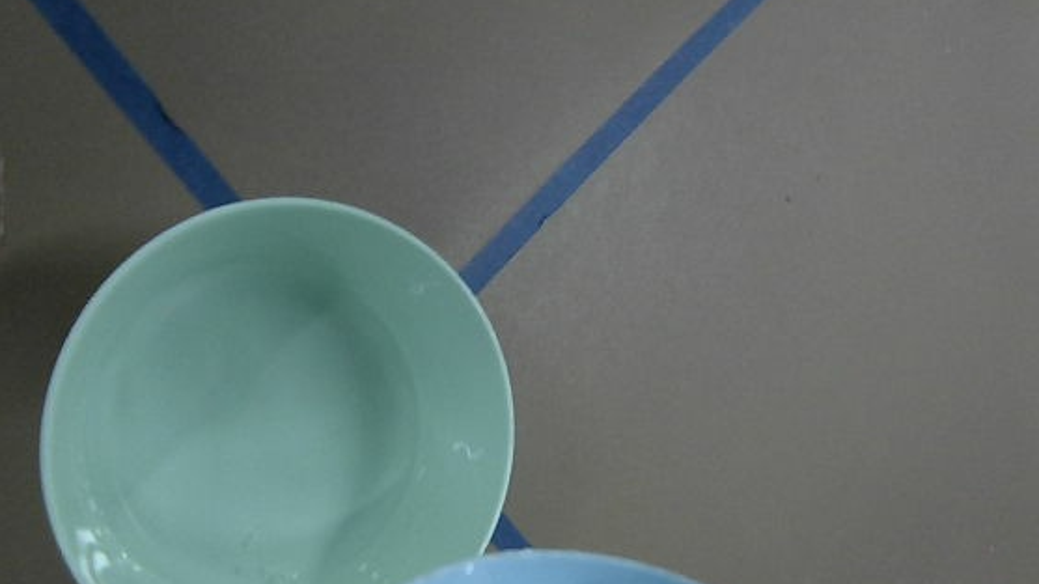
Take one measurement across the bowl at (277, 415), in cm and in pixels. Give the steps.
Physical span ~ 11.8 cm
Edge pixels: (77, 580), (461, 284)
Span in the image = sqrt((461 - 77)**2 + (580 - 284)**2) = 485 px
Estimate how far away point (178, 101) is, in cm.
23.6
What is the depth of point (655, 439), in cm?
32.4
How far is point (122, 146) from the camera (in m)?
0.23
